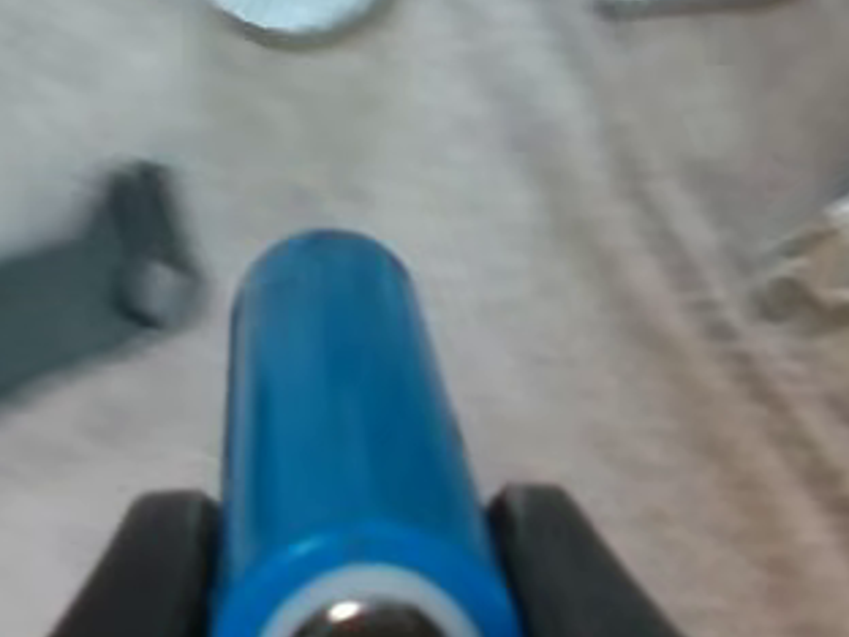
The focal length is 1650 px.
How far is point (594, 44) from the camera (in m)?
0.379
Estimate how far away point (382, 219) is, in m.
0.380
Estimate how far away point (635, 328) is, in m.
0.371
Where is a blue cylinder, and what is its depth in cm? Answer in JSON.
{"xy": [349, 510], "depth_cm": 9.1}
